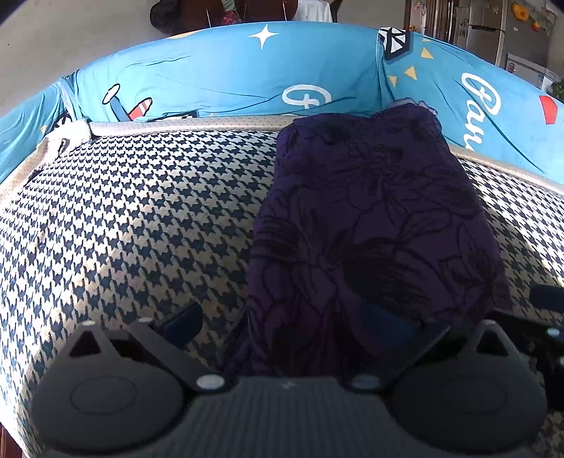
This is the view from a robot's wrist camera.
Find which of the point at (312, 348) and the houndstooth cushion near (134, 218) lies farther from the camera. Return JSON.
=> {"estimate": "houndstooth cushion near (134, 218)"}
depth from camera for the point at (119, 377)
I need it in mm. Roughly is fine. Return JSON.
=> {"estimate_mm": 54}
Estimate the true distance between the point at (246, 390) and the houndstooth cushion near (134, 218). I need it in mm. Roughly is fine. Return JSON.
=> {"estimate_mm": 259}
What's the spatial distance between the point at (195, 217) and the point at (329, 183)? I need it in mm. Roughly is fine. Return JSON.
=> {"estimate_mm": 135}
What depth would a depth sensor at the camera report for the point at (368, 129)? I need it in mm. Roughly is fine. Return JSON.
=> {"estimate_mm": 260}
